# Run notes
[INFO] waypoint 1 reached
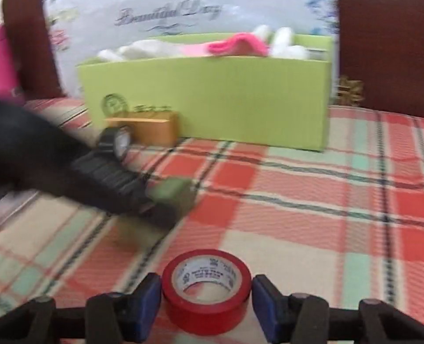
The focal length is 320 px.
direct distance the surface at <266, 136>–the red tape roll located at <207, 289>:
19.7 centimetres
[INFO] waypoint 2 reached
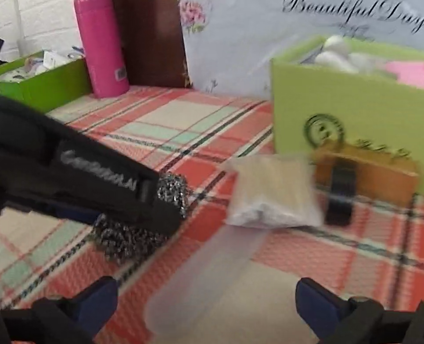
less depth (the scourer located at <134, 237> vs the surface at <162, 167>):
the scourer located at <134, 237>
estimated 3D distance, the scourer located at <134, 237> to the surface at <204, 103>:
26.9 centimetres
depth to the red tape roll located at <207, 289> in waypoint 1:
14.6 centimetres
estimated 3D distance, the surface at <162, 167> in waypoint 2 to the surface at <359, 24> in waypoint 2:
27.5 centimetres
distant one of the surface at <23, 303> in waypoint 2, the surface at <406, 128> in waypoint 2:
the surface at <406, 128> in waypoint 2
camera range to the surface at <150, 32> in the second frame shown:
48.9 centimetres
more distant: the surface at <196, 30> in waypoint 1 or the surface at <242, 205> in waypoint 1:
the surface at <196, 30> in waypoint 1
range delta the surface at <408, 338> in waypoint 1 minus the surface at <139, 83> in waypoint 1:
-26.2 centimetres
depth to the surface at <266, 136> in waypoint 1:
31.2 centimetres
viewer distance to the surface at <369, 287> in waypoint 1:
16.8 centimetres
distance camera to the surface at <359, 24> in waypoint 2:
32.3 centimetres
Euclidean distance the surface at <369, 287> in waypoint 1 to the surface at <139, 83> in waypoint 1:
28.2 centimetres
